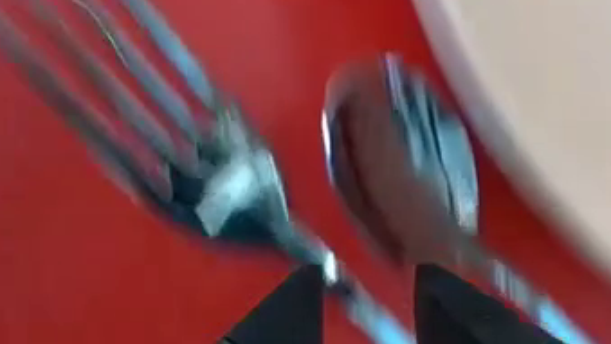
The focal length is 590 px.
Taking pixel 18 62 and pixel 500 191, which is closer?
pixel 18 62

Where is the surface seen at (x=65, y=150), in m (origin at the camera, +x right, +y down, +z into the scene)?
(-0.047, -0.004, 0.117)

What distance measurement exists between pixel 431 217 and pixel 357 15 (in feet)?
0.167

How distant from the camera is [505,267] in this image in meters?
0.148

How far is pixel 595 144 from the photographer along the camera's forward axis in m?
0.153

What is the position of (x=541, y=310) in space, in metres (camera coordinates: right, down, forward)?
(0.063, 0.037, 0.151)

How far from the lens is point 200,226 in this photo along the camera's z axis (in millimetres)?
125

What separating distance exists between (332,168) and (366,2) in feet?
0.133

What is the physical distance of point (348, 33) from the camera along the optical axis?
0.137 m

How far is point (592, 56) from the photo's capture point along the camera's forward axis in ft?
0.506

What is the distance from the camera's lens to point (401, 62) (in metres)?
0.140

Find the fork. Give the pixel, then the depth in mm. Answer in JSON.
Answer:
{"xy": [130, 105], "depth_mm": 121}

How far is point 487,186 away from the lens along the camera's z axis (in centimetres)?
14.8

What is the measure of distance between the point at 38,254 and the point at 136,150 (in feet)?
0.091

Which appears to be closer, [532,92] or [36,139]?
[36,139]

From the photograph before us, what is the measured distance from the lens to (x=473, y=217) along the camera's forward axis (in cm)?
14.1
